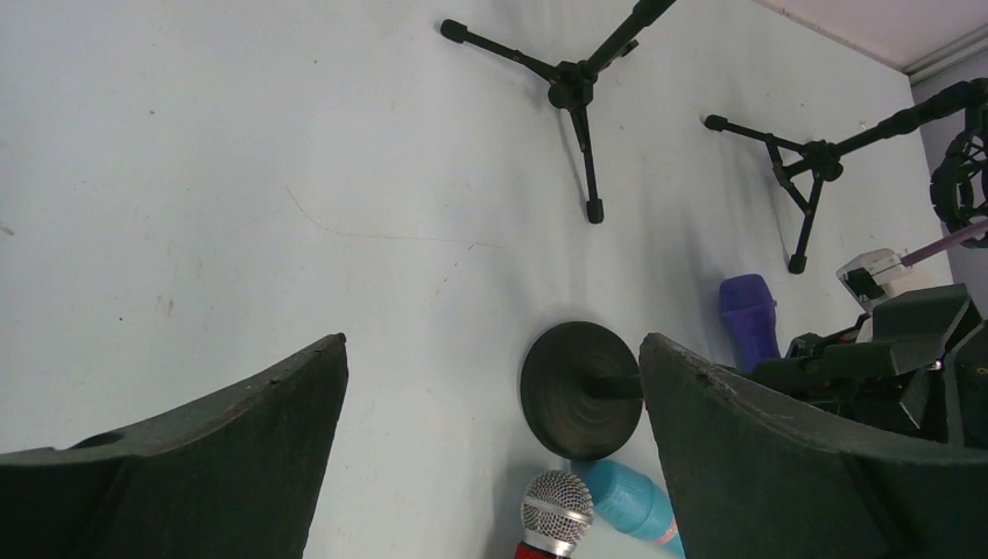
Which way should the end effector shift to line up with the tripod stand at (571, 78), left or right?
Right
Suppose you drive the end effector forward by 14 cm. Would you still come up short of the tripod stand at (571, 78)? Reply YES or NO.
YES
